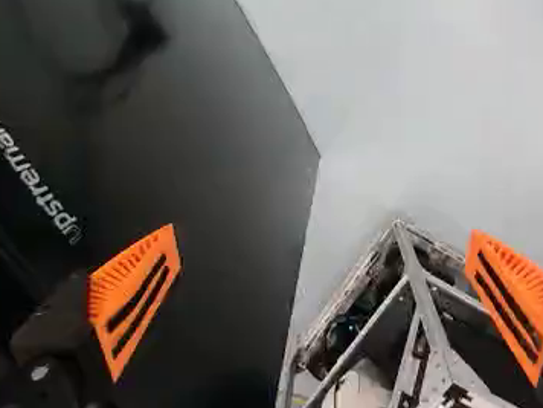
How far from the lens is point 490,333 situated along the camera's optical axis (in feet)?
2.139

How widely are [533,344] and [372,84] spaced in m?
0.807

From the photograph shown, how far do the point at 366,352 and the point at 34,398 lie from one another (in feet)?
2.346

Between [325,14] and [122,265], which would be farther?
[325,14]

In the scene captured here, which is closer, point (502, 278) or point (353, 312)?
point (502, 278)

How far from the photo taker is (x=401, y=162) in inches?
35.18

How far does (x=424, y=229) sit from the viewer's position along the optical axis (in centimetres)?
94.2

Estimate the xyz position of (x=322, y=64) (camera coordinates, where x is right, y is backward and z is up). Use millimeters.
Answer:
(123, -840, 335)

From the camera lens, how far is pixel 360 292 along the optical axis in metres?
0.976

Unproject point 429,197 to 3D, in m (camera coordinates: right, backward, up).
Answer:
(0.413, -0.914, 0.014)

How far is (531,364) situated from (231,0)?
0.867m

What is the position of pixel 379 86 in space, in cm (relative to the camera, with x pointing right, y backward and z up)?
(26.1, -83.6, 28.5)

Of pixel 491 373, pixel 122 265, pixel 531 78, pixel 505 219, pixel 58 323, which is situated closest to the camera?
pixel 58 323

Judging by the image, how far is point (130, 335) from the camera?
0.500ft

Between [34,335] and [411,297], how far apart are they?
25.58 inches

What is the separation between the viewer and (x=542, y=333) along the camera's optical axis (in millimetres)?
115

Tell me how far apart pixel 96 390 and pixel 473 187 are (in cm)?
95.4

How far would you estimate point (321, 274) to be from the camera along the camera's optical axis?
104.5cm

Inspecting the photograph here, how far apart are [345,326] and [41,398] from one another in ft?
3.168

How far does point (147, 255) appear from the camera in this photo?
0.538 feet

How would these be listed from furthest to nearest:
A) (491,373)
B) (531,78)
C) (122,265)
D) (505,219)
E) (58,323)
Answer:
(505,219) > (531,78) > (491,373) > (122,265) > (58,323)

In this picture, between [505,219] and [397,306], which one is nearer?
[397,306]

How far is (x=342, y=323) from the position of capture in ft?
3.308
